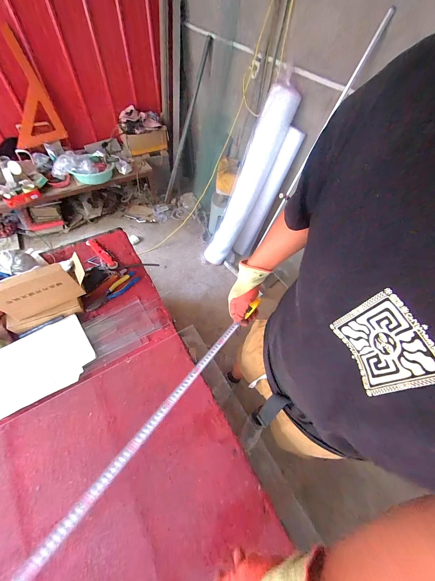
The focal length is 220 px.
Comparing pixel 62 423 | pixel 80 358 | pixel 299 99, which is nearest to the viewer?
pixel 62 423

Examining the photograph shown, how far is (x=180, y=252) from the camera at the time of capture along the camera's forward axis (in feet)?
6.420

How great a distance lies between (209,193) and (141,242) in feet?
2.658

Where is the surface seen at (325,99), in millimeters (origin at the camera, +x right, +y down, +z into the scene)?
(655, -1158, 1322)

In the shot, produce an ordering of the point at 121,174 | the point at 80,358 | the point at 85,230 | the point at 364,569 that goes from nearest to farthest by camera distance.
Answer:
1. the point at 364,569
2. the point at 80,358
3. the point at 121,174
4. the point at 85,230

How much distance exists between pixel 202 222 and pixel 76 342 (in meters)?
1.789

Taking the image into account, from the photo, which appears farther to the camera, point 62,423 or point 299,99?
point 299,99

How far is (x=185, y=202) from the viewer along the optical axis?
90.08 inches

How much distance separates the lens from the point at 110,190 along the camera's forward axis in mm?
2172

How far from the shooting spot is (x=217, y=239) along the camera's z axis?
1.853m

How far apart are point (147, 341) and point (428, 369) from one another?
24.50 inches

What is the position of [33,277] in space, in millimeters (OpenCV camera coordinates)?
(-454, -32, 537)

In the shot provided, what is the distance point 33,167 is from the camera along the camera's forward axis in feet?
6.004

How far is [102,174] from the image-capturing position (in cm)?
178.8

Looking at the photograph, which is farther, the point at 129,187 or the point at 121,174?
the point at 129,187

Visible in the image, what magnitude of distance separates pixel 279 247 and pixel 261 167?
130.1cm

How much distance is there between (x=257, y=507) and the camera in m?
0.485

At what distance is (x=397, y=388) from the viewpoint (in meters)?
0.208

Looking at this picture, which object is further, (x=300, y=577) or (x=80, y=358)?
(x=80, y=358)

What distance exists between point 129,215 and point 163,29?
1.359 m

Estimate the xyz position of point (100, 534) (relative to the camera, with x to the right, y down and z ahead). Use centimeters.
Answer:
(-24.2, 50.4, 45.1)

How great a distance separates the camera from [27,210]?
185.4 centimetres

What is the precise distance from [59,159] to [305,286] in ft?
7.241
